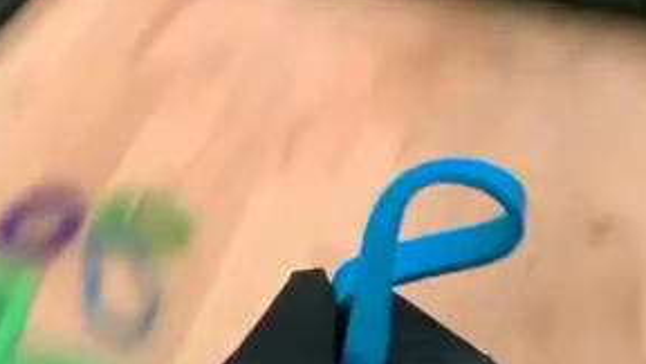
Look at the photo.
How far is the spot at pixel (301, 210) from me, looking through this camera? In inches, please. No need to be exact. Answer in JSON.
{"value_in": 18}
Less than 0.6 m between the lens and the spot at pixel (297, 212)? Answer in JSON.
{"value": true}
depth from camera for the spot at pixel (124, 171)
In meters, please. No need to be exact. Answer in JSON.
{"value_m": 0.47}
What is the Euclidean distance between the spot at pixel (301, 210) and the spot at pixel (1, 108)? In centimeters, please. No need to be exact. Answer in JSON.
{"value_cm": 23}
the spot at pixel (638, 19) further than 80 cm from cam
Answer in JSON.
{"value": false}
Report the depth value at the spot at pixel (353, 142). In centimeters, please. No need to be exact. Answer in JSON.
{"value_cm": 49}
